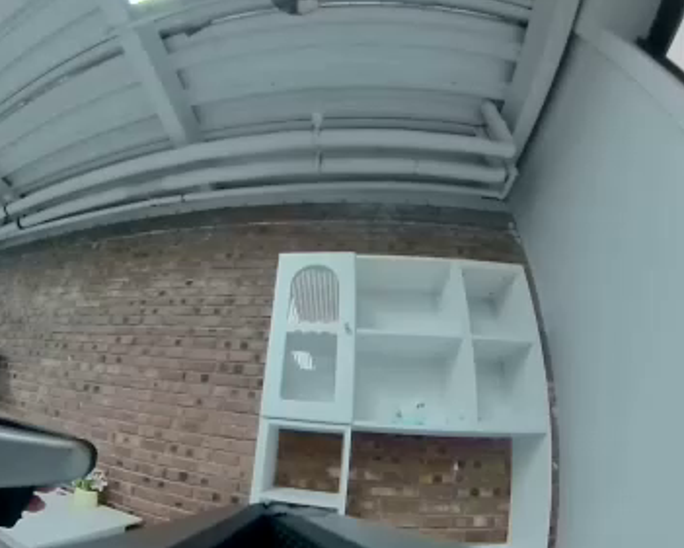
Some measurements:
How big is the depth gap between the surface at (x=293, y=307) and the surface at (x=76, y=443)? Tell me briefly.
Roughly 0.958 metres farther from the camera.
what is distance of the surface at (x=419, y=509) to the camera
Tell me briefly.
That's 0.945 metres.
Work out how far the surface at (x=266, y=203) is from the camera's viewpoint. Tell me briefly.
Roughly 1.808 metres.
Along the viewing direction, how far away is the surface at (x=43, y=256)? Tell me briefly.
That's 1.654 metres.
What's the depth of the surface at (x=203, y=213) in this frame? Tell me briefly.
1.780 metres.
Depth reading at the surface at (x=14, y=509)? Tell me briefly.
Depth: 0.069 metres.
